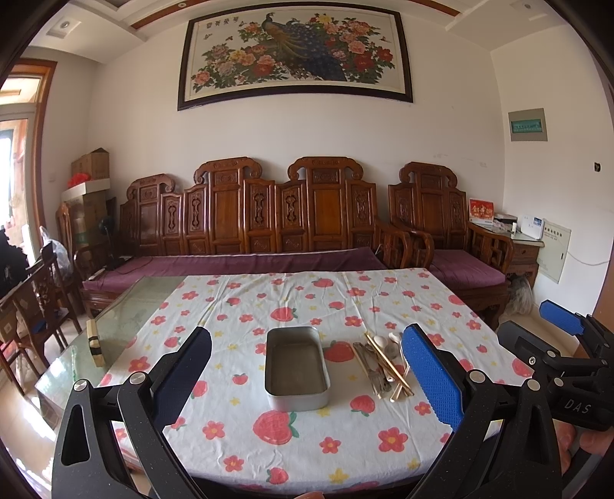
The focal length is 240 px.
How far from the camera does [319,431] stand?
0.340 meters

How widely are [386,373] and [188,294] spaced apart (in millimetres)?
735

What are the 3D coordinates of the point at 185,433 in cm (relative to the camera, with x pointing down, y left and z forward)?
(32.0, 22.5, 30.7)

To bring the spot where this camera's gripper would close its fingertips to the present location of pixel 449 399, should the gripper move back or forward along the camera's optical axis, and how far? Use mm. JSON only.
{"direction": "back", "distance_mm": 68}

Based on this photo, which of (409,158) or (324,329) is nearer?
(324,329)

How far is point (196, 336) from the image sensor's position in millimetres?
96

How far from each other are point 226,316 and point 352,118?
152.6 centimetres

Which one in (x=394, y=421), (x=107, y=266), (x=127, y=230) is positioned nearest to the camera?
(x=394, y=421)

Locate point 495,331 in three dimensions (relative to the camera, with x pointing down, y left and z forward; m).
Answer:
(0.494, -1.330, 1.212)

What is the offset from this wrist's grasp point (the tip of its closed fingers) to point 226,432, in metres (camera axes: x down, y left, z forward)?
(0.275, 0.144, 0.198)

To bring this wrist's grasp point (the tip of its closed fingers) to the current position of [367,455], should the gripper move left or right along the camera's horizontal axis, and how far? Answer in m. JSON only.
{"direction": "right", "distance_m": 0.101}

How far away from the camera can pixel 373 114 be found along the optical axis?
1433 millimetres

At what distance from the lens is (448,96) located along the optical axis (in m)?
1.322

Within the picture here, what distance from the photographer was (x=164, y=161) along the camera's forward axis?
1.512 metres

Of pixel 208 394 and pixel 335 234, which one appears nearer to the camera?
pixel 208 394

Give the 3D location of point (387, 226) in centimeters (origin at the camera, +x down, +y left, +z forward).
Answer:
(-21.0, -48.2, 135.2)

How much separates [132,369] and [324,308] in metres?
0.597

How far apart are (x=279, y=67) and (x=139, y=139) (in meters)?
1.283

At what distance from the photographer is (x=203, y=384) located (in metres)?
0.434

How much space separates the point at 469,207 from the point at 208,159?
6.840 ft

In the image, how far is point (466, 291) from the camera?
107.5 cm

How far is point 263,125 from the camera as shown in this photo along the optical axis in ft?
4.812

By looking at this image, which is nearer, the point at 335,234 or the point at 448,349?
the point at 448,349

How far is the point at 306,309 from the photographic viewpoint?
0.733 metres

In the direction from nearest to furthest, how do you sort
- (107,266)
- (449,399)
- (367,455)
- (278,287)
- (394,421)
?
(449,399) < (367,455) < (394,421) < (278,287) < (107,266)

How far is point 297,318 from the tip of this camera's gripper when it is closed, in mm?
575

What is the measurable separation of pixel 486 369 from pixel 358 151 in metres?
1.540
